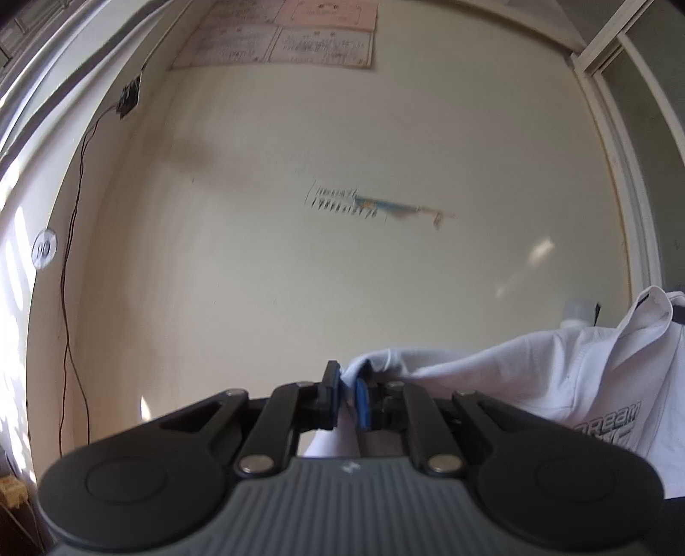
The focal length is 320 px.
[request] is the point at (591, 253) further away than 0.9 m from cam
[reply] no
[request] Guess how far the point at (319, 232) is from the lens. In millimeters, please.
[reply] 553 mm
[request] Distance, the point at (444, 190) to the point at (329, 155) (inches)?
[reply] 9.2 in
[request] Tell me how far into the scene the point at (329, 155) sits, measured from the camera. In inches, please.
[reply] 22.6 in
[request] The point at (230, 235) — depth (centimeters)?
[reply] 53.9 cm
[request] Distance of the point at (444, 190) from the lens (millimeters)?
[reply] 585 mm
